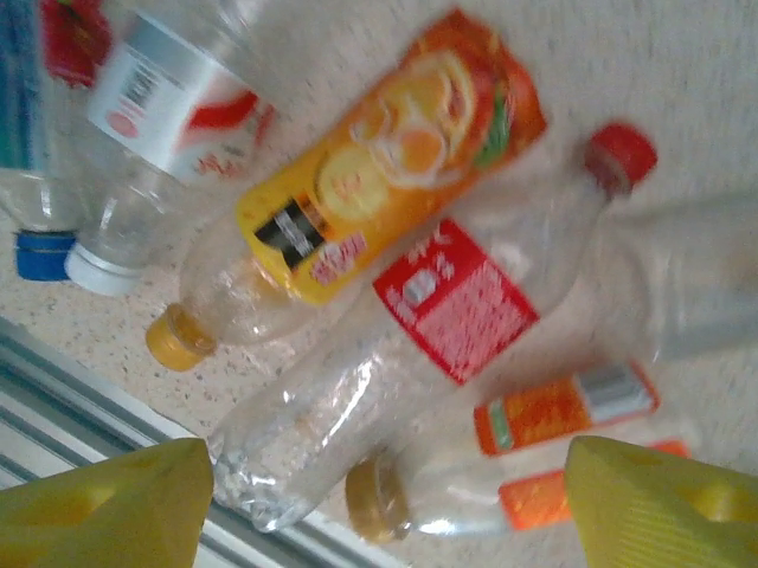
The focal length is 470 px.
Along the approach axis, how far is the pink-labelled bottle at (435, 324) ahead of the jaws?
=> 9.2 cm or so.
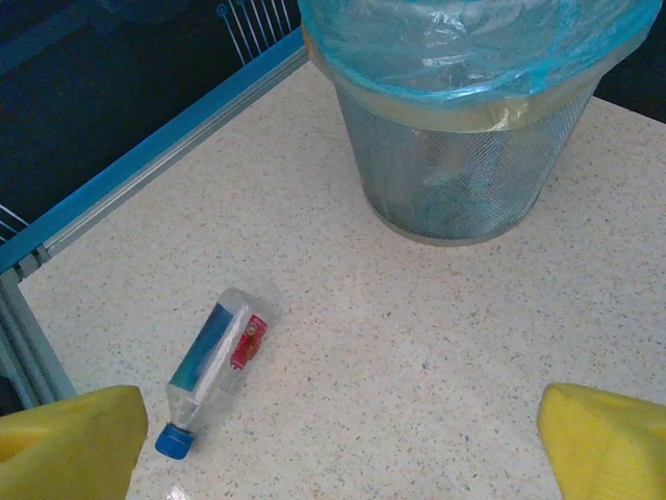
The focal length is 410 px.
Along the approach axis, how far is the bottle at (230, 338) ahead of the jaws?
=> 24.4 cm or so.
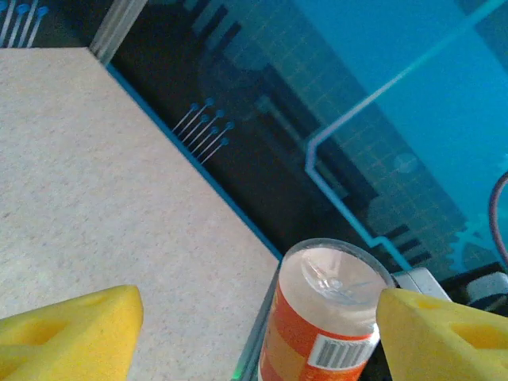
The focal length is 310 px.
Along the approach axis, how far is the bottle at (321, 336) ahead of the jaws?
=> 2.3 cm or so.
